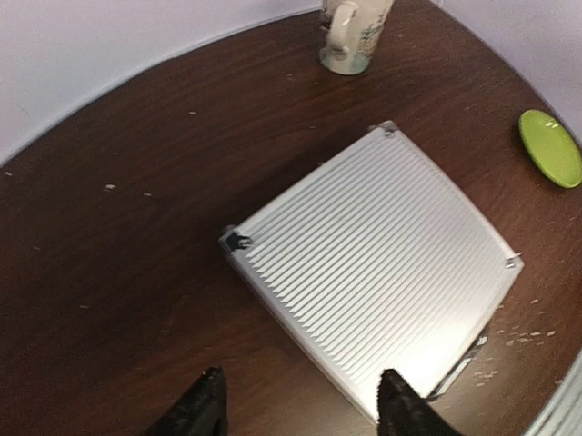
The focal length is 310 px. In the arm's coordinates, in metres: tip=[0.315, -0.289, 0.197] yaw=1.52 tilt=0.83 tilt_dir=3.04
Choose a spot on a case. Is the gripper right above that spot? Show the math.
Case: pixel (373, 272)
Going straight down, the gripper lands at: (289, 364)
Error right in the image: about 0.063 m
Error up in the image: about 0.072 m
Image right, in the arm's axes = (cos(yaw), sin(yaw)) = (cos(1.52), sin(1.52)) = (0.051, 0.999)
Image up, in the arm's axes = (-sin(yaw), cos(yaw)) = (-0.999, 0.051)
Move = error right * image right + error up * image up = 0.063 * (0.051, 0.999) + 0.072 * (-0.999, 0.051) = (-0.069, 0.067) m
Goal = tip + move = (0.315, -0.289) + (-0.069, 0.067) = (0.246, -0.222) m
Distance to move = sqrt((-0.069)^2 + 0.067^2) = 0.096 m
Lined up (within 0.02 m)? 0.096 >= 0.02, so no
